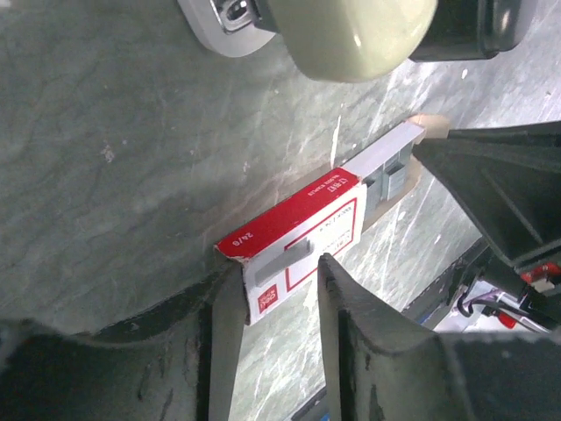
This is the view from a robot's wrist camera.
[request] Give me the range from the camera to the spot at pixel 309,82. Tell me briefly.
[reply] Maybe 13.5 centimeters.
[request] So how far away from us is the spot at pixel 366,166 in this picture? Tell me briefly.
[reply] 17.3 centimeters, roughly.
[request] How far is the spot at pixel 366,166 located from the spot at pixel 329,333? Tell me briefly.
[reply] 9.1 centimeters
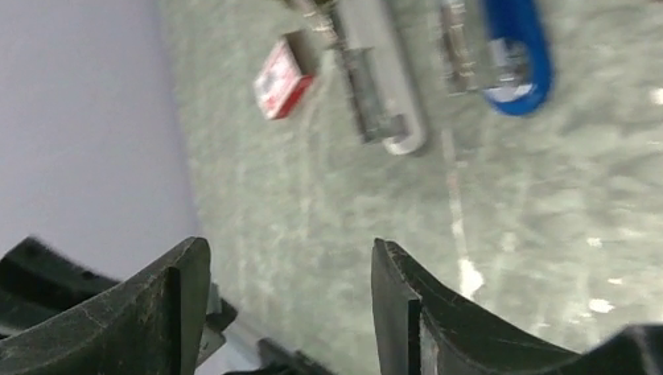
[request] Give me the range from the camera to the spot at pixel 300,64. Tell me briefly.
[reply] Maybe 41.3 centimeters.
[request] So how far away from us is the spot at pixel 128,305 in this picture? Tell me briefly.
[reply] 9.7 centimeters, roughly.
[request] How far is the spot at pixel 340,201 located from the spot at pixel 513,374? Tell me briefly.
[reply] 38.2 centimeters
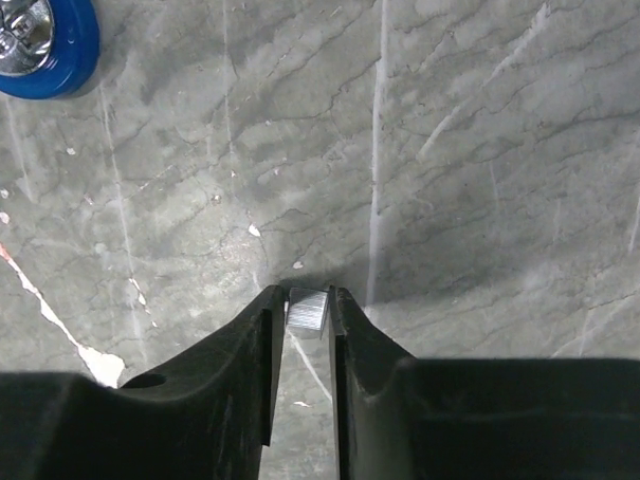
[request] Give me the range from the camera to the spot at pixel 141,332. Tell me briefly.
[reply] Maybe 16.6 centimeters.
[request] So how far away from us is the spot at pixel 546,187 in this picture? Tell me briefly.
[reply] 13.0 centimeters, roughly.
[request] How far is the spot at pixel 546,187 located from the spot at pixel 510,41? Tell me briefly.
[reply] 4.2 centimeters
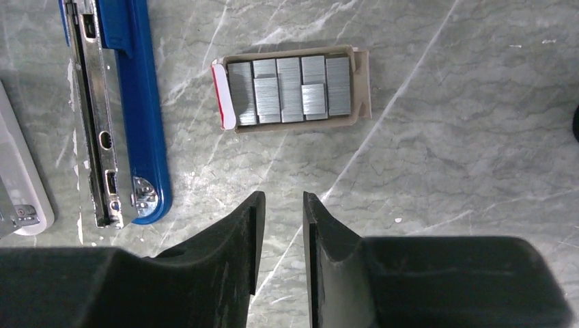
[request] Give me the range from the camera to the spot at pixel 72,93. Tell me briefly.
[reply] Maybe 17.6 centimeters.
[request] So how far away from us is the spot at pixel 125,17 in this picture? Tell me briefly.
[reply] 15.1 centimeters, roughly.
[request] How far is the spot at pixel 125,17 located from the spot at pixel 72,93? Tell me briefly.
[reply] 6.2 centimeters
